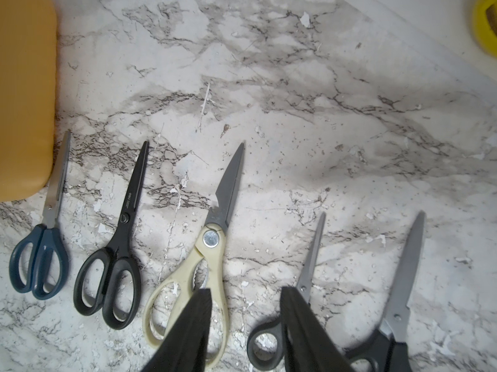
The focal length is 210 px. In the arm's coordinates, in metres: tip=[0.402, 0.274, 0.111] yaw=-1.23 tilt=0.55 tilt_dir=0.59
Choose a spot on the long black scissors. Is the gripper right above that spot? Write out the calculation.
Long black scissors: pixel (117, 259)
Where the gripper would land: (257, 249)
Gap right in the picture ~ -0.138 m
Gap up in the picture ~ -0.015 m
Picture right, in the arm's axes = (cos(yaw), sin(yaw)) = (cos(-1.23), sin(-1.23)) = (0.334, -0.942)
Picture up, in the arm's axes = (-sin(yaw), cos(yaw)) = (0.942, 0.334)
Move = gap right * picture right + gap up * picture up = -0.138 * (0.334, -0.942) + (-0.015) * (0.942, 0.334) = (-0.060, 0.125) m
Goal = tip + move = (0.402, 0.274) + (-0.060, 0.125) = (0.342, 0.399) m
Length of the move = sqrt((-0.060)**2 + 0.125**2) = 0.139 m
Lined up (within 0.02 m)? 0.139 >= 0.02, so no
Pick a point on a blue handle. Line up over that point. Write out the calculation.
Blue handle: pixel (33, 239)
Where the gripper would land: (257, 249)
Gap right in the picture ~ -0.238 m
Gap up in the picture ~ 0.001 m
Picture right, in the arm's axes = (cos(yaw), sin(yaw)) = (cos(-1.23), sin(-1.23)) = (0.334, -0.942)
Picture up, in the arm's axes = (-sin(yaw), cos(yaw)) = (0.942, 0.334)
Move = gap right * picture right + gap up * picture up = -0.238 * (0.334, -0.942) + 0.001 * (0.942, 0.334) = (-0.079, 0.225) m
Goal = tip + move = (0.402, 0.274) + (-0.079, 0.225) = (0.323, 0.499) m
Length of the move = sqrt((-0.079)**2 + 0.225**2) = 0.238 m
Lined up before moving (within 0.02 m)? 0.238 >= 0.02, so no
